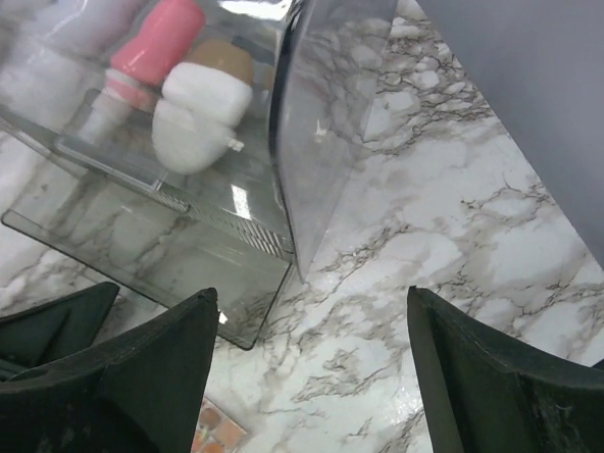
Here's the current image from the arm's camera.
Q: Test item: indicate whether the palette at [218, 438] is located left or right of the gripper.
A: left
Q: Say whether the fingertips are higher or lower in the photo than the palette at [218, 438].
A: higher
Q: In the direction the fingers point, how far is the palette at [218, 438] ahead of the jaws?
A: approximately 17 millimeters
